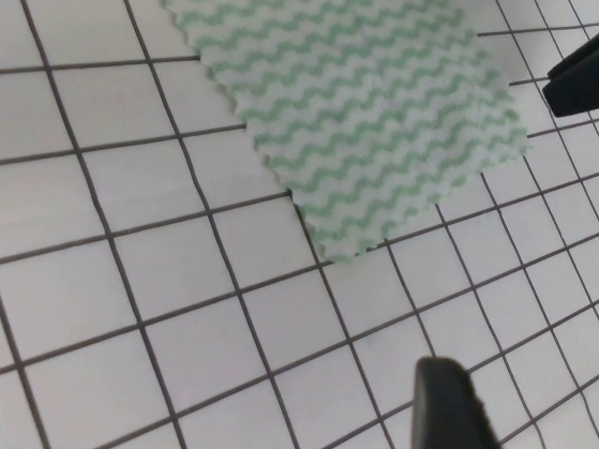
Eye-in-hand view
Q: What is the distance between the camera and the point at (455,227)?
A: Approximately 377 mm.
Q: camera to the point at (579,382) distance pls
A: About 385 mm.
Q: Where along the depth axis is the point at (46,146), counting from the camera?
A: I'd estimate 272 mm.
Q: How far from the point at (455,227) is the point at (579,382)?
A: That's roughly 118 mm.
